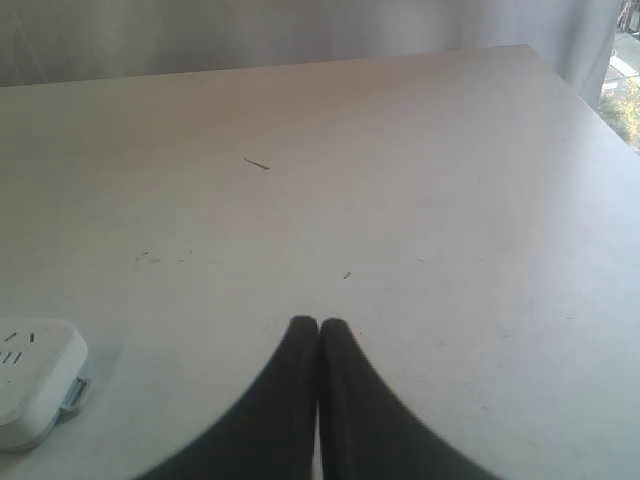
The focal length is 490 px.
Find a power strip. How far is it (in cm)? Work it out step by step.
Location: (35, 378)
Edge pixels: (44, 318), (44, 437)
Size in pixels = 437 - 318 = 119 px
True size ≈ 6.2 cm
Depth = focal length · true size / size in pixels = 490 · 6.2 / 119 = 25.5 cm
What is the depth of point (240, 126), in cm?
52.5
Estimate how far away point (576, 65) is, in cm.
68.9
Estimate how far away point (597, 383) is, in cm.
25.6
